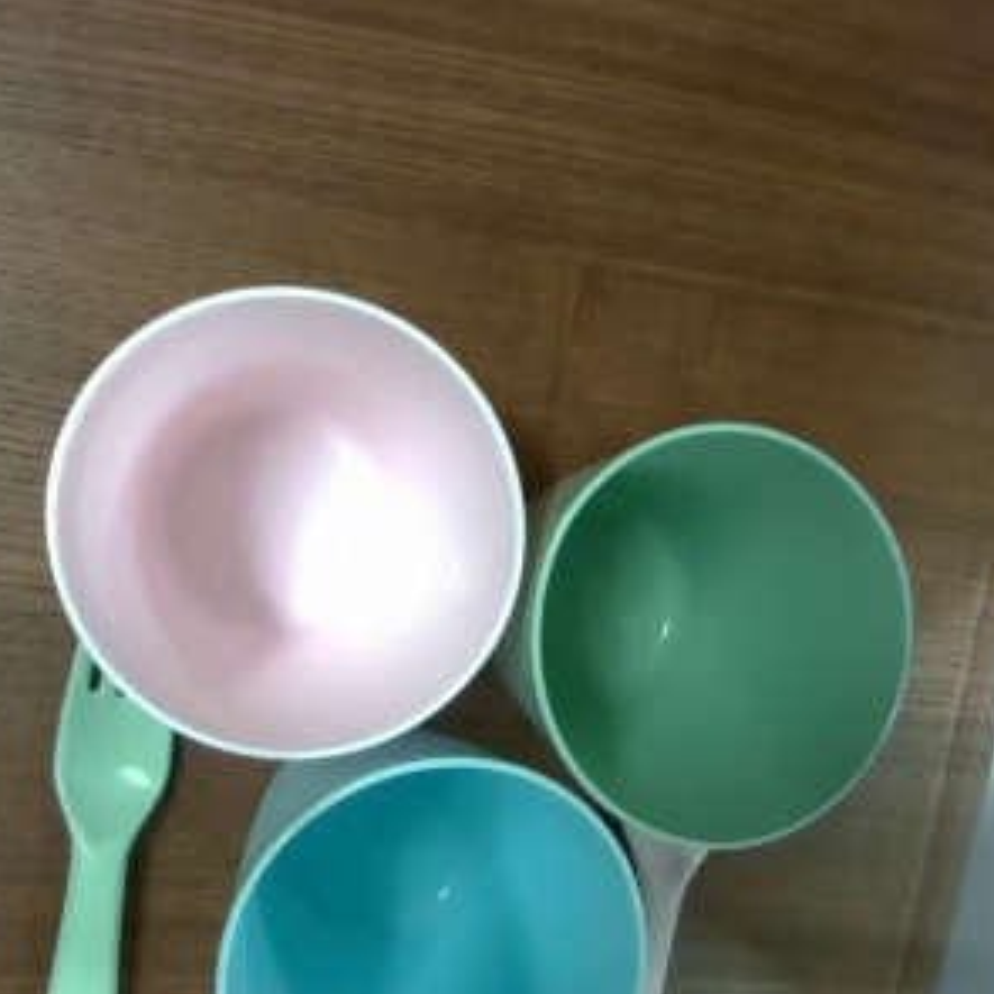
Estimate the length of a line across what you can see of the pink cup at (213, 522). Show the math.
Physical size ~ 7.5 cm
Edges: (48, 522), (520, 522)
Size in pixels = 520 - 48 = 472 px
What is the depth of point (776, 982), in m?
0.301
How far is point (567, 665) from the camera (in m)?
0.273
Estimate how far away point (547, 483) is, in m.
0.273
